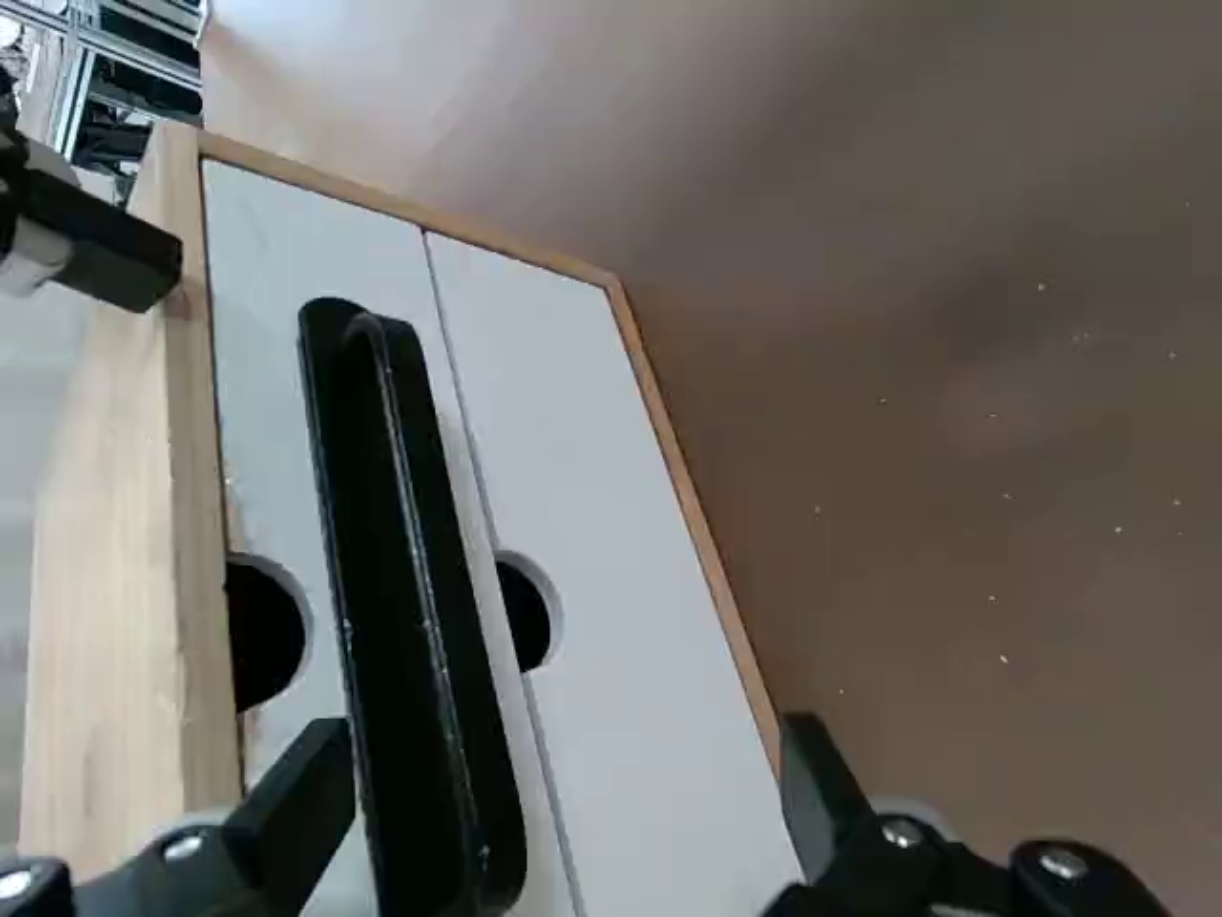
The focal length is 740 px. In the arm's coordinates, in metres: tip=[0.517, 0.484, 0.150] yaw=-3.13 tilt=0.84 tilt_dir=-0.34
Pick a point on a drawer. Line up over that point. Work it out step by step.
Drawer: pixel (554, 612)
Where the gripper would land: (901, 658)
Error right in the picture: about -0.074 m
Error up in the picture: about 0.018 m
Picture right, in the arm's axes = (cos(yaw), sin(yaw)) = (cos(-3.13), sin(-3.13)) = (-1.000, -0.012)
Picture up, in the arm's axes = (-sin(yaw), cos(yaw)) = (0.012, -1.000)
Move = error right * picture right + error up * picture up = -0.074 * (-1.000, -0.012) + 0.018 * (0.012, -1.000) = (0.074, -0.017) m
Goal = tip + move = (0.517, 0.484) + (0.074, -0.017) = (0.591, 0.467) m
Distance to move = sqrt(0.074^2 + (-0.017)^2) = 0.076 m
Lined up to begin with (within 0.02 m)? 0.076 >= 0.02, so no
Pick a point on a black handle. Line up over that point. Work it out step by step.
Black handle: pixel (401, 631)
Where the gripper would land: (901, 658)
Error right in the picture: about -0.057 m
Error up in the picture: about 0.017 m
Picture right, in the arm's axes = (cos(yaw), sin(yaw)) = (cos(-3.13), sin(-3.13)) = (-1.000, -0.012)
Picture up, in the arm's axes = (-sin(yaw), cos(yaw)) = (0.012, -1.000)
Move = error right * picture right + error up * picture up = -0.057 * (-1.000, -0.012) + 0.017 * (0.012, -1.000) = (0.057, -0.016) m
Goal = tip + move = (0.517, 0.484) + (0.057, -0.016) = (0.574, 0.468) m
Distance to move = sqrt(0.057^2 + (-0.016)^2) = 0.059 m
Lined up to begin with (within 0.02 m)? 0.059 >= 0.02, so no
